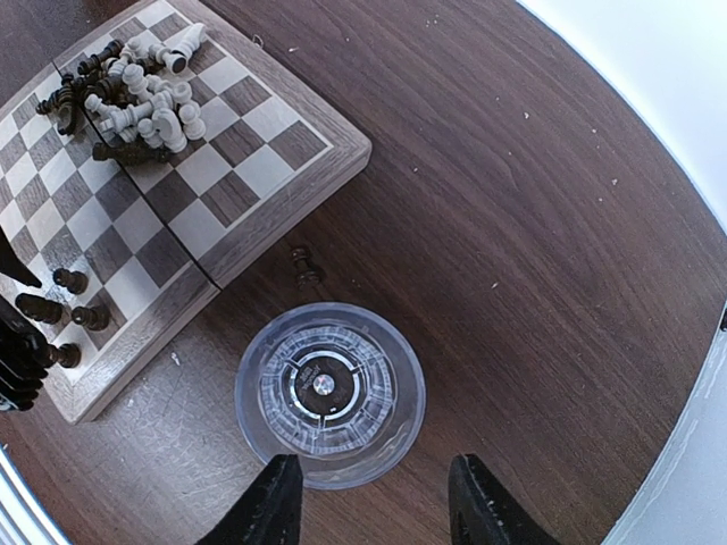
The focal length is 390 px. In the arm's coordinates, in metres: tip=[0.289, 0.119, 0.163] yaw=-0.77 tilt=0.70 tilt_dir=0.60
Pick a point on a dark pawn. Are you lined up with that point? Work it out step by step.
Dark pawn: at (74, 281)
Where the gripper would land if lowered vertically: (337, 417)
Gap right in the image ~ -0.174 m
Gap up in the image ~ 0.076 m
Image right, in the arm's axes = (cos(yaw), sin(yaw)) = (cos(-0.77), sin(-0.77)) = (0.718, -0.696)
Image up, in the arm's axes = (-sin(yaw), cos(yaw)) = (0.696, 0.718)
Move = gap right * image right + gap up * image up = -0.174 * (0.718, -0.696) + 0.076 * (0.696, 0.718) = (-0.072, 0.176) m
Goal = tip + move = (0.289, 0.119) + (-0.072, 0.176) = (0.217, 0.295) m
Distance to move = sqrt((-0.072)**2 + 0.176**2) = 0.190 m
Lined up (within 0.02 m)? 0.190 >= 0.02, so no
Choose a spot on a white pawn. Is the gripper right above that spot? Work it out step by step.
White pawn: at (195, 127)
Where the gripper would land if lowered vertically: (337, 417)
Gap right in the image ~ -0.103 m
Gap up in the image ~ 0.186 m
Image right, in the arm's axes = (cos(yaw), sin(yaw)) = (cos(-0.77), sin(-0.77)) = (0.718, -0.696)
Image up, in the arm's axes = (-sin(yaw), cos(yaw)) = (0.696, 0.718)
Move = gap right * image right + gap up * image up = -0.103 * (0.718, -0.696) + 0.186 * (0.696, 0.718) = (0.056, 0.205) m
Goal = tip + move = (0.289, 0.119) + (0.056, 0.205) = (0.345, 0.324) m
Distance to move = sqrt(0.056**2 + 0.205**2) = 0.213 m
Lined up (within 0.02 m)? 0.213 >= 0.02, so no
